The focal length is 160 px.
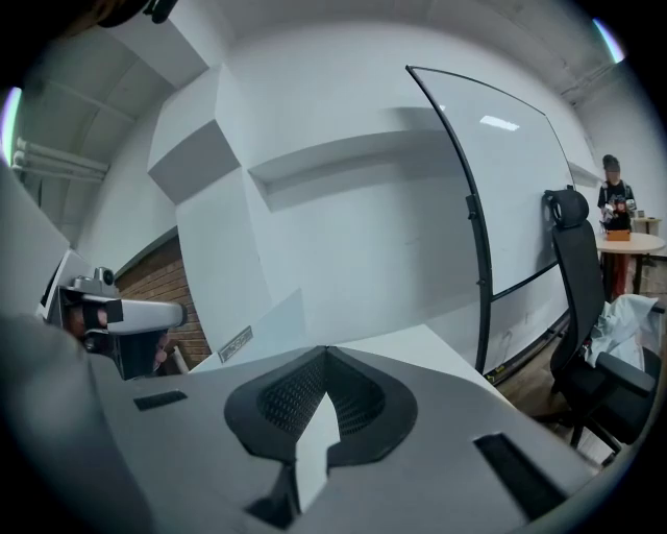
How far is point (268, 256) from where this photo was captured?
590 mm

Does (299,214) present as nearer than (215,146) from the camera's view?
No

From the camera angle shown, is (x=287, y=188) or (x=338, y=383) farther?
(x=287, y=188)

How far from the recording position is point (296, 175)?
66.7 cm

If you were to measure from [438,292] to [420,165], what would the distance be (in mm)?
618

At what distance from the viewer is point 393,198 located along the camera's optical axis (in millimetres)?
646

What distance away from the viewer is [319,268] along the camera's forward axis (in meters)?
0.698

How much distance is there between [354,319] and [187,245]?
0.831 metres

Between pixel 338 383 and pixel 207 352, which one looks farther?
pixel 207 352

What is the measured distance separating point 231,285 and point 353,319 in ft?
1.772

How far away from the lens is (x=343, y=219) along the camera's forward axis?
67.1 cm

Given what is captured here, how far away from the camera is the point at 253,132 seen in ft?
1.659

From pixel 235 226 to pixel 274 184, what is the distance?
1.007 ft

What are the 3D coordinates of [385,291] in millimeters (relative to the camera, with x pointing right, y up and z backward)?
(243, -107, -686)

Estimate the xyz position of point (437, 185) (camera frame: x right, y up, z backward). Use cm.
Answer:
(50.7, 39.6, -62.1)

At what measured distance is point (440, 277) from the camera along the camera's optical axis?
2.167 ft

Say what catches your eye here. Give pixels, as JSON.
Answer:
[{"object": "small sticker", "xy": [237, 343]}]

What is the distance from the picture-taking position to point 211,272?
1.784ft
